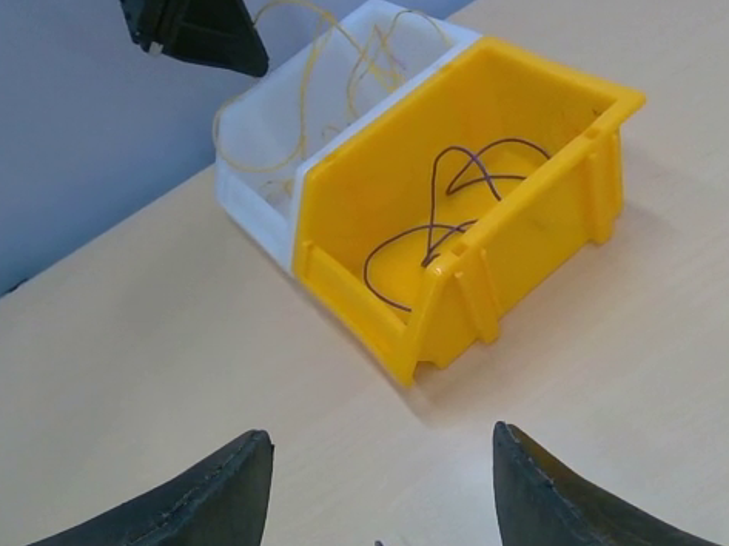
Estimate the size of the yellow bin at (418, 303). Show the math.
Real size ≈ 18.4 cm
Edge pixels: (335, 314), (599, 79)
Size in pixels = √((599 − 335)² + (314 − 79)²) = 353 px
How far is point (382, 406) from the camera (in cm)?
33.8
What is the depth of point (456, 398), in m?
0.325
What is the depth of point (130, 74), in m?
0.495
